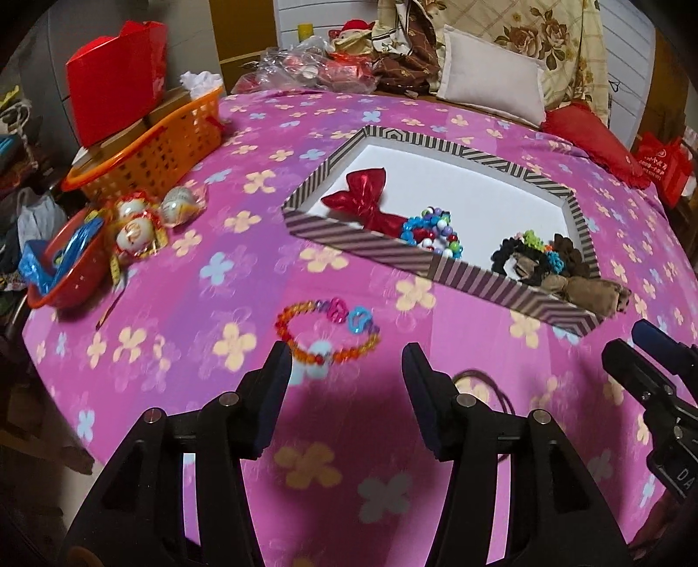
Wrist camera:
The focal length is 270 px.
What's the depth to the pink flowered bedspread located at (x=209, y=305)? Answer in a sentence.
The z-distance from the camera to the pink flowered bedspread located at (x=209, y=305) is 224 millimetres.

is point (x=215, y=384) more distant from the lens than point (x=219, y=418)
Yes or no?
yes

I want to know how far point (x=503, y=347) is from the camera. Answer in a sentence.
The camera's distance to point (x=503, y=347) comes out to 190 millimetres.

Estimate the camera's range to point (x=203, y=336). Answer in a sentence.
The camera depth at point (x=203, y=336) is 206 millimetres.

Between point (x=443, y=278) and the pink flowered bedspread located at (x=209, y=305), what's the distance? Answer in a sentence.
The vector from point (x=443, y=278) to the pink flowered bedspread located at (x=209, y=305) has a length of 210 millimetres.

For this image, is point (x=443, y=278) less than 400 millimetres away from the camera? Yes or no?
yes

